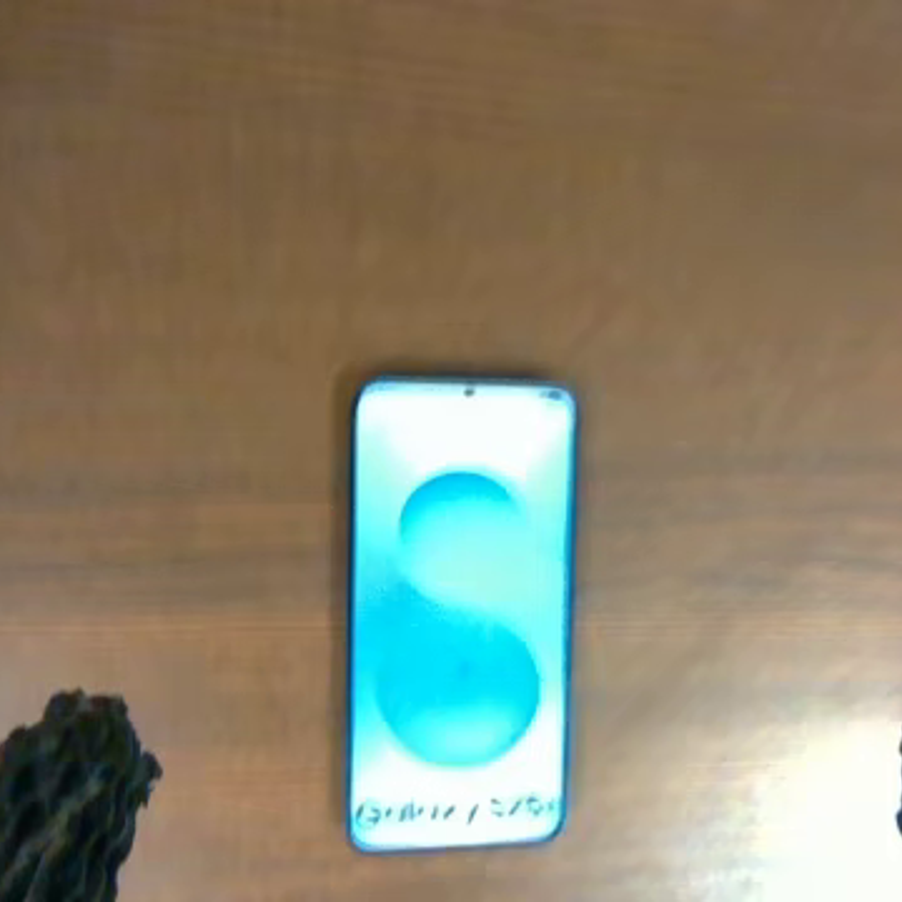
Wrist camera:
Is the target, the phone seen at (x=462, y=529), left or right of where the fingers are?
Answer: left
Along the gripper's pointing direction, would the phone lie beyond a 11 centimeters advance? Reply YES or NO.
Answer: YES
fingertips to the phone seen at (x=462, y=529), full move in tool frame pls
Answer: left by 2.2 centimeters, down by 7.4 centimeters, forward by 16.7 centimeters
